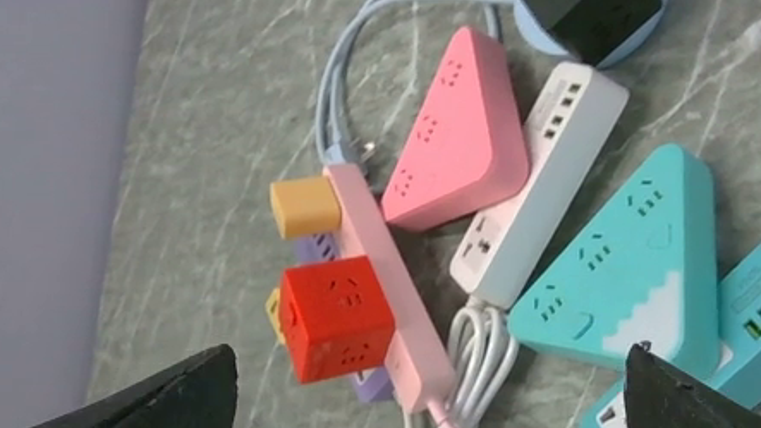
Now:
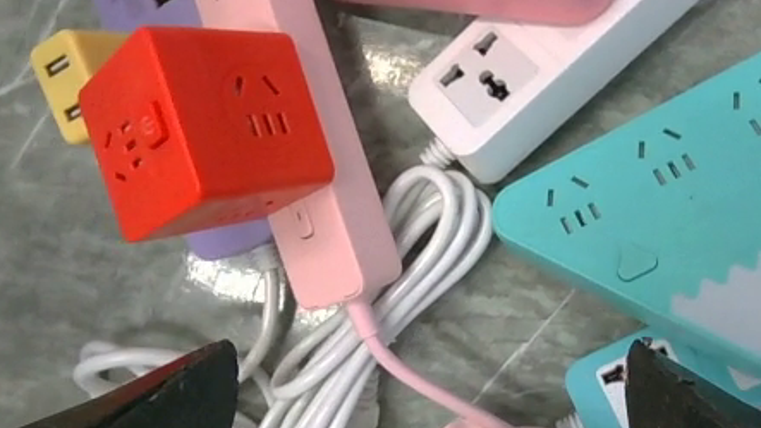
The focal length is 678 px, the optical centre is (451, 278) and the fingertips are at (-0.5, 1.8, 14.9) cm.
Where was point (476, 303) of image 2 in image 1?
[533, 396]
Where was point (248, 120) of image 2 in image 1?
[338, 301]
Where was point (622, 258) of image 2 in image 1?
[574, 324]
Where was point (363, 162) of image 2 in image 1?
[423, 314]
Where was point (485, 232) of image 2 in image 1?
[513, 341]
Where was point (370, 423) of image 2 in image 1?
out of view
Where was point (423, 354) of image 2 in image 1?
out of view
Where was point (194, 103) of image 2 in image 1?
[307, 298]
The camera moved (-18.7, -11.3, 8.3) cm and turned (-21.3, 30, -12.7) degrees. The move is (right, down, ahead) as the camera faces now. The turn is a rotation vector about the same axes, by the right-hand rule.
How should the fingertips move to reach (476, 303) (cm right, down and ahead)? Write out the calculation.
Same point in image 1: (533, 396)
Lens distortion: small
Without the rotation = (533, 396) rotated by (21.3, -30, 12.7) degrees = (159, 109)
Shift in x = 159 − 476 = -317 px
Pixels from centre = 159 − 451 = -292 px
Depth = (focal length × move right − pixels from centre × move ahead) / shift = (678 × (-18.7) − (-292) × 8.3) / (-317) = (-12678.6 − (-2423.6)) / (-317) = -10255 / (-317) = 32.4 cm
Right of the camera = (x − centre x) × depth / focal length = (476 − 451) × 32.4 / 678 = 1.2 cm
Down from the camera = (y − centre y) × depth / focal length = (303 − 278) × 32.4 / 678 = 1.2 cm
Offset = (right, down, depth) − fingertips = (1.2, 1.2, 32.4) − (-0.5, 1.8, 14.9) = (1.7, -0.6, 17.5) cm
If I closed now, would that point be between the fingertips? no
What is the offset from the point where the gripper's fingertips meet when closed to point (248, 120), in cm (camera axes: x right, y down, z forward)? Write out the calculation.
Same point in image 1: (338, 301)
Lens distortion: small
Without the rotation = (338, 301) rotated by (21.3, -30, 12.7) degrees = (-107, -85)
Shift in x = -107 − 248 = -355 px
Pixels from centre = -107 − 451 = -558 px
Depth = (focal length × move right − pixels from centre × move ahead) / shift = (678 × (-18.7) − (-558) × 8.3) / (-355) = (-12678.6 − (-4631.4)) / (-355) = -8047.2 / (-355) = 22.7 cm
Right of the camera = (x − centre x) × depth / focal length = (248 − 451) × 22.7 / 678 = -6.8 cm
Down from the camera = (y − centre y) × depth / focal length = (120 − 278) × 22.7 / 678 = -5.3 cm
Offset = (right, down, depth) − fingertips = (-6.8, -5.3, 22.7) − (-0.5, 1.8, 14.9) = (-6.3, -7.1, 7.8) cm
If I closed now, would that point be between the fingertips? no
